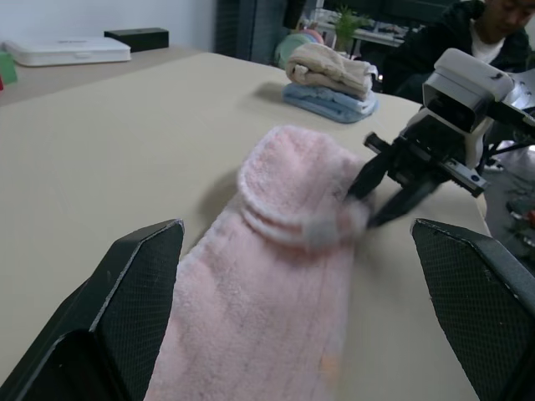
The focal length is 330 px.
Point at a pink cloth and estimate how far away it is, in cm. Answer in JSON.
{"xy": [255, 332], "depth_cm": 19.3}
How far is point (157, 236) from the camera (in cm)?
8.4
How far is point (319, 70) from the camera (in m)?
0.565
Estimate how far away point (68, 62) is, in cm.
59.4
